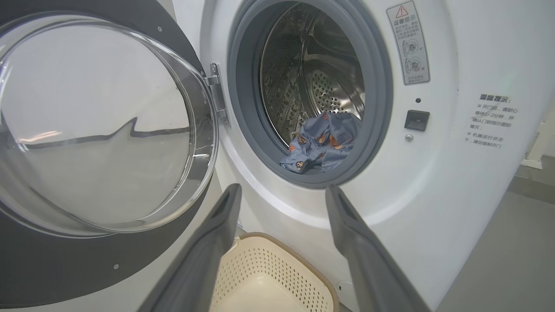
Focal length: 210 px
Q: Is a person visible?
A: No, nobody is visible.
Q: What distance separates the drum at pixel column 312, row 78 from pixel column 204, row 37?
A: Approximately 41.8 cm.
Q: What's the depth of pixel column 271, row 38 in this frame?
A: Approximately 45.7 cm.
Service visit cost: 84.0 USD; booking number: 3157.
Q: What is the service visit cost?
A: The service visit costs 84.0 USD.
Q: Which is nearest the camera out of the drum at pixel column 312, row 78 and pixel column 471, row 64?
A: Pixel column 471, row 64.
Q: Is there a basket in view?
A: Yes, a light-colored basket is at the bottom of the photo.
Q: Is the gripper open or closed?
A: The gripper is open.
